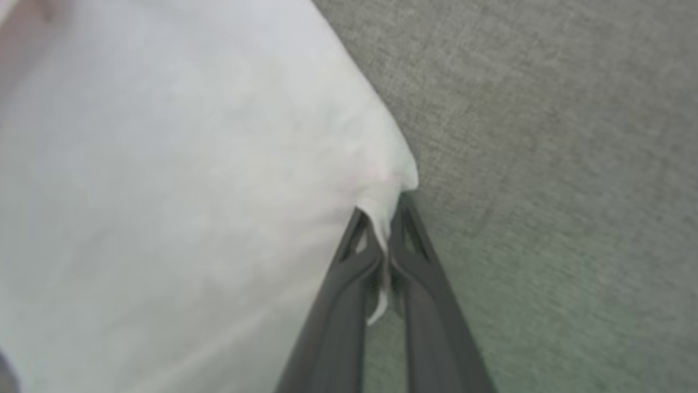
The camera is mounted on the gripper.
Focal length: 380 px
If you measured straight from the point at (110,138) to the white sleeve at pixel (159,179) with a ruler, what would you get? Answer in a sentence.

The point at (110,138) and the white sleeve at pixel (159,179) sit about 1.6 centimeters from each other.

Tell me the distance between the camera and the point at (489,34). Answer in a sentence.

From the viewpoint of this photo, the point at (489,34) is 9.5 centimeters away.

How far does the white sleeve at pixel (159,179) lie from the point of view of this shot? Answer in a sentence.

Measured from the camera, the white sleeve at pixel (159,179) is 10.0 centimeters away.

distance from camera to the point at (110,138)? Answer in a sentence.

The scene depth at the point at (110,138) is 9.9 centimeters.

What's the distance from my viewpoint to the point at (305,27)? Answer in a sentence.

The point at (305,27) appears at a camera distance of 9.6 centimeters.

